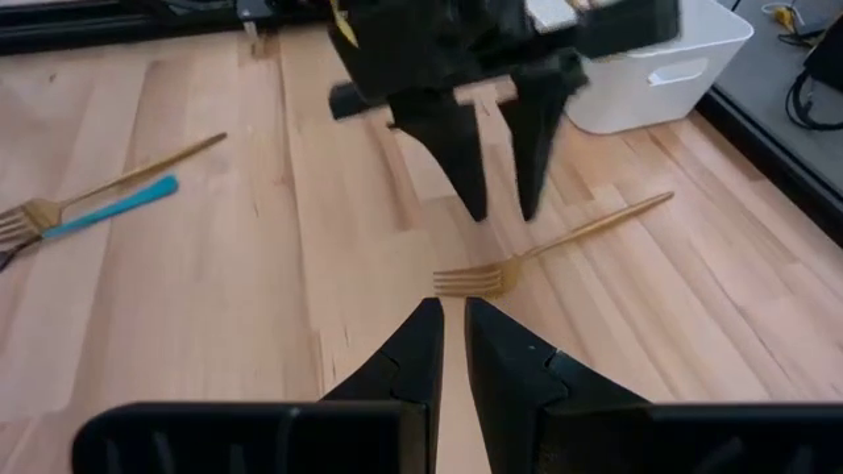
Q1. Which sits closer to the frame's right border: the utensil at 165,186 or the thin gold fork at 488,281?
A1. The thin gold fork

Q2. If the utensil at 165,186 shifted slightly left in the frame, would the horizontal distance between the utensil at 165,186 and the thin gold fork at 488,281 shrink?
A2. No

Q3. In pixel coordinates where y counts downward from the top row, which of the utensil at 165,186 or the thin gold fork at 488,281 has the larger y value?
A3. The thin gold fork

